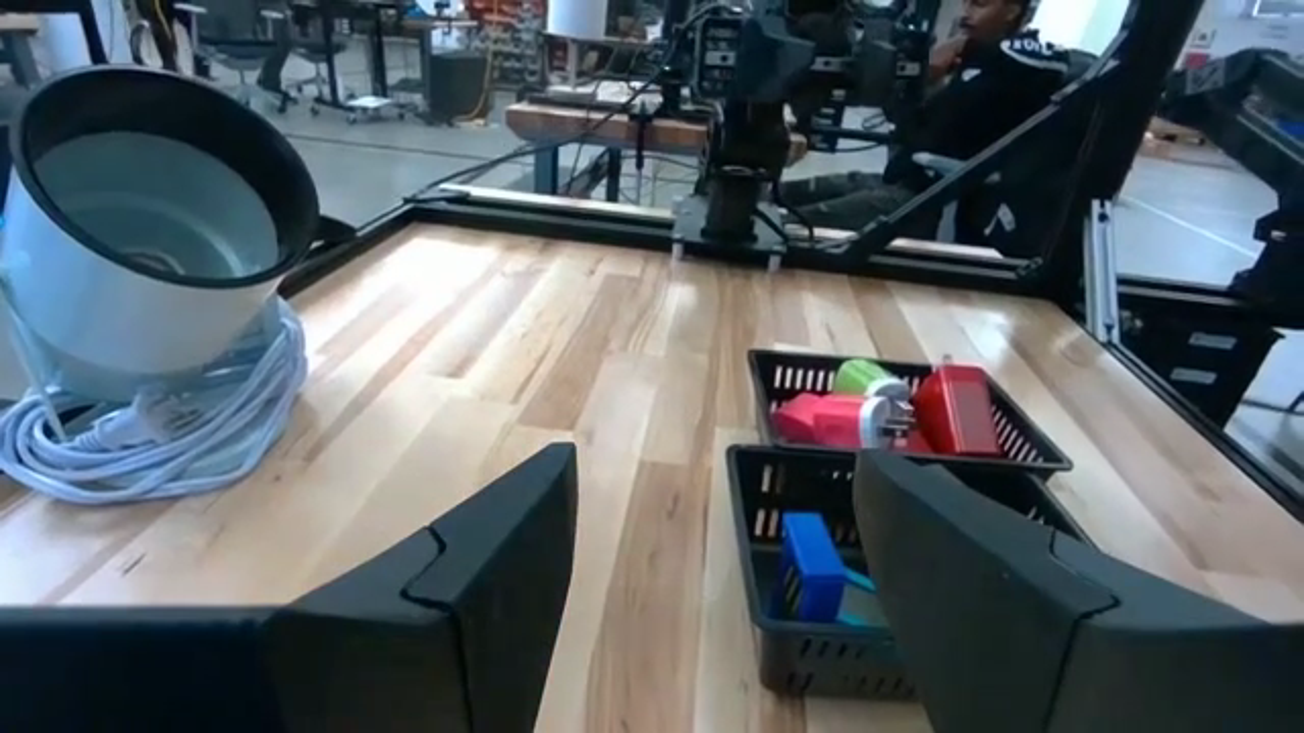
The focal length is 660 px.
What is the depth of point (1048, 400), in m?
0.528
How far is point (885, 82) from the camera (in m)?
0.498
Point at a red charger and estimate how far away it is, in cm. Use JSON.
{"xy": [952, 396], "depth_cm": 38.7}
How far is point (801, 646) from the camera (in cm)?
24.8
